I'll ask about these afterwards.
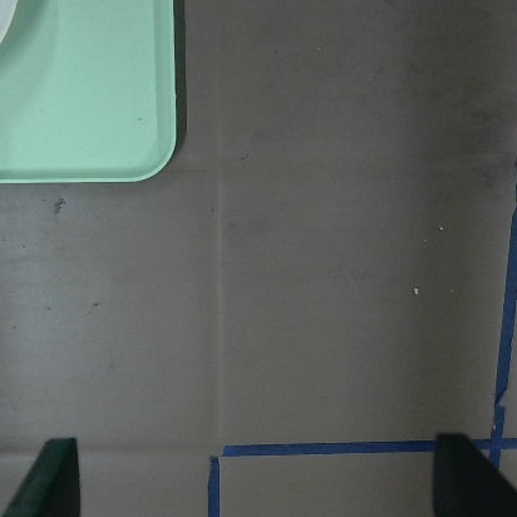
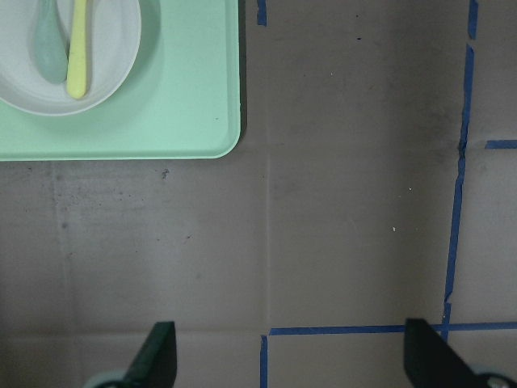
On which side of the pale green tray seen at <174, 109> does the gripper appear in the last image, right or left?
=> right
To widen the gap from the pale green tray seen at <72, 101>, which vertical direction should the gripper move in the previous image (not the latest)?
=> down
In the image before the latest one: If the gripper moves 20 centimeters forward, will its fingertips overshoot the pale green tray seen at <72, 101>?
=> no
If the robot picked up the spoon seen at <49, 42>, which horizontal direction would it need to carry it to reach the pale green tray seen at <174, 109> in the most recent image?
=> right
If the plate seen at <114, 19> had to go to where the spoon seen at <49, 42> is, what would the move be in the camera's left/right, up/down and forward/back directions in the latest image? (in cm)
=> left by 7.1 centimeters, down by 2.3 centimeters, forward by 0.2 centimeters
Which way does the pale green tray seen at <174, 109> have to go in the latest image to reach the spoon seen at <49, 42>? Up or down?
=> up
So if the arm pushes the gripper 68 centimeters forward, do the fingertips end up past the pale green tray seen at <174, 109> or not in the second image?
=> yes
